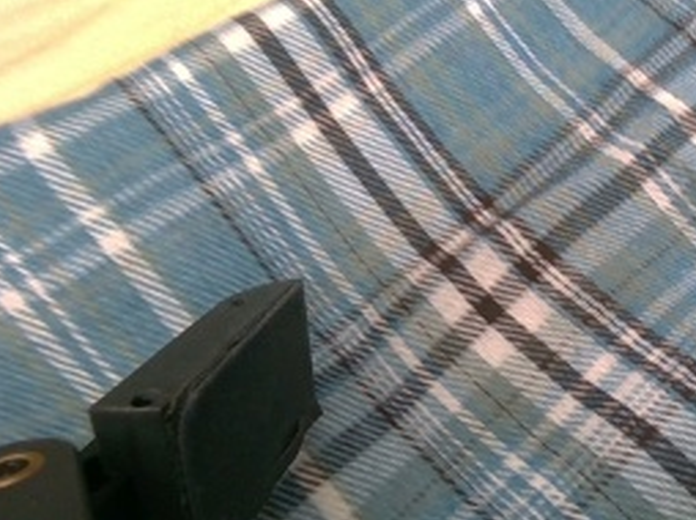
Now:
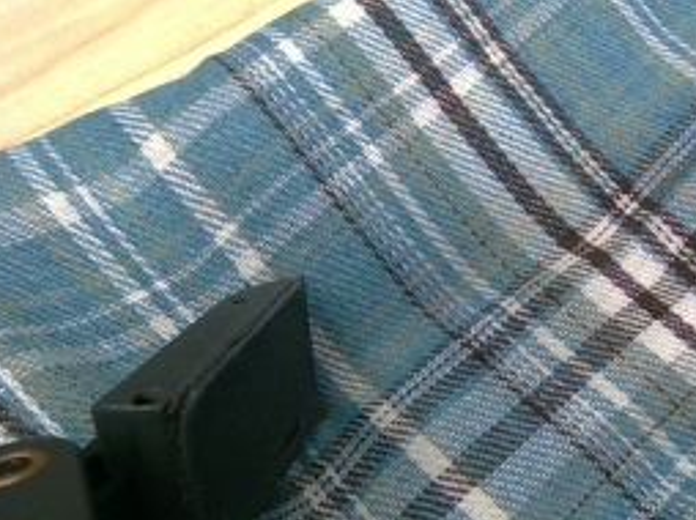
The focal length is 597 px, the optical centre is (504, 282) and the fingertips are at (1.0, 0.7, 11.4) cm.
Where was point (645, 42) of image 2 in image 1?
[519, 74]
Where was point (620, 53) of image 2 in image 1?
[494, 84]
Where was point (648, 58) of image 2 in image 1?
[520, 89]
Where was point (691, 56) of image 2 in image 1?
[560, 89]
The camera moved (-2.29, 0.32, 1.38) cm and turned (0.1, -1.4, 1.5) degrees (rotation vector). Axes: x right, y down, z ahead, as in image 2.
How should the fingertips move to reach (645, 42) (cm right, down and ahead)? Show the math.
Match in image 1: (519, 74)
Lens distortion: small
Without the rotation = (519, 74) rotated by (-0.1, 1.4, -1.5) degrees = (528, 74)
Parallax in x = 528 - 645 = -117 px
Pixels from centre = 528 - 504 = 24 px
Depth = (focal length × move right - pixels from centre × move ahead) / parallax = (597 × (-2.29) - 24 × 1.38) / (-117) = (-1367.13 - 33.12) / (-117) = -1400.25 / (-117) = 12.0 cm
Right of the camera = (x - centre x) × depth / focal length = (645 - 504) × 12.0 / 597 = 2.8 cm
Down from the camera = (y - centre y) × depth / focal length = (42 - 282) × 12.0 / 597 = -4.8 cm
From the fingertips = (right, down, depth) - fingertips = (2.8, -4.8, 12.0) - (1.0, 0.7, 11.4) = (1.8, -5.5, 0.6) cm
Between the fingers? no
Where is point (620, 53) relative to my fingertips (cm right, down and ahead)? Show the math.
Match in image 1: (494, 84)
Lens distortion: small
Without the rotation = (494, 84) rotated by (-0.1, 1.4, -1.5) degrees = (503, 85)
Parallax in x = 503 - 620 = -117 px
Pixels from centre = 503 - 504 = -1 px
Depth = (focal length × move right - pixels from centre × move ahead) / parallax = (597 × (-2.29) - (-1) × 1.38) / (-117) = (-1367.13 - (-1.38)) / (-117) = -1365.75 / (-117) = 11.7 cm
Right of the camera = (x - centre x) × depth / focal length = (620 - 504) × 11.7 / 597 = 2.3 cm
Down from the camera = (y - centre y) × depth / focal length = (53 - 282) × 11.7 / 597 = -4.5 cm
From the fingertips = (right, down, depth) - fingertips = (2.3, -4.5, 11.7) - (1.0, 0.7, 11.4) = (1.3, -5.2, 0.3) cm
Between the fingers? no
